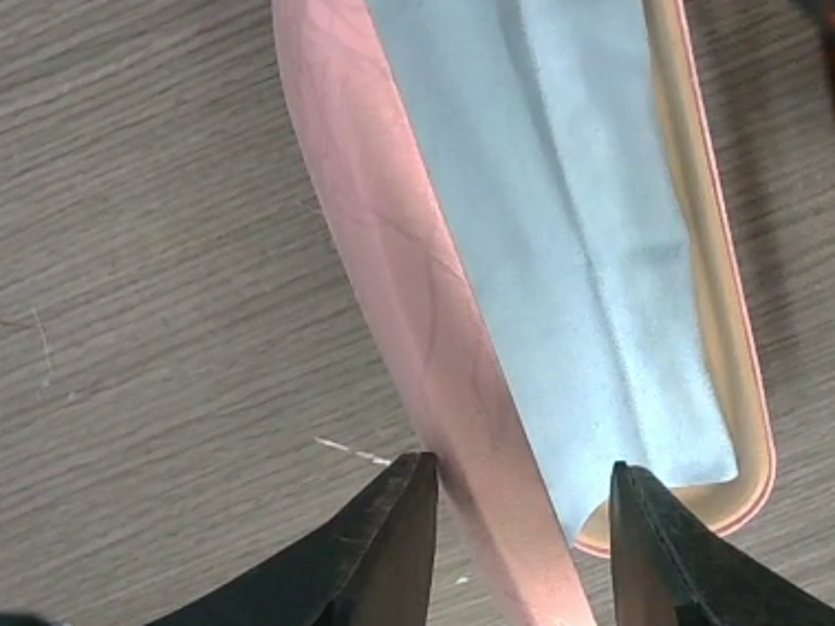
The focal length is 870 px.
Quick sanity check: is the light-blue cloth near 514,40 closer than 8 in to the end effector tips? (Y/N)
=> Y
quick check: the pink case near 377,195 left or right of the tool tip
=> left
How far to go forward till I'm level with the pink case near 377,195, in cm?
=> 1.5 cm
